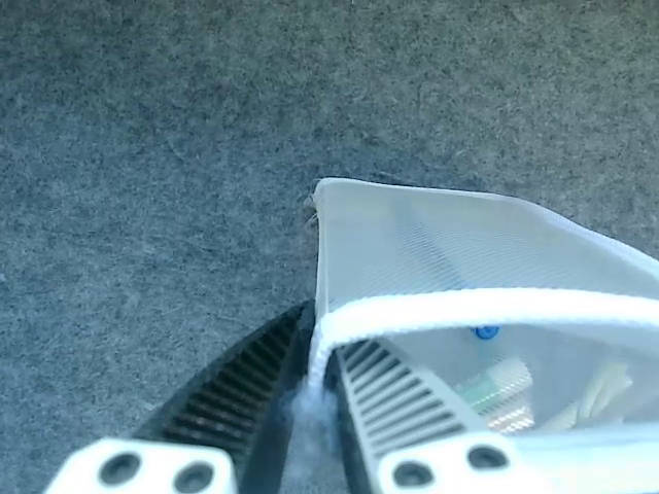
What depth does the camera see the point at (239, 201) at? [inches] 11.8 in
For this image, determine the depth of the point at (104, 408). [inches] 11.4 in
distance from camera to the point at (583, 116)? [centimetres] 31.0 cm
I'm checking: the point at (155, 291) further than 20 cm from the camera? yes
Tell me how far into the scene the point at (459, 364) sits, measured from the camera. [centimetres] 27.5 cm
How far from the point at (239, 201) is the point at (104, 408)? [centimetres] 15.3 cm
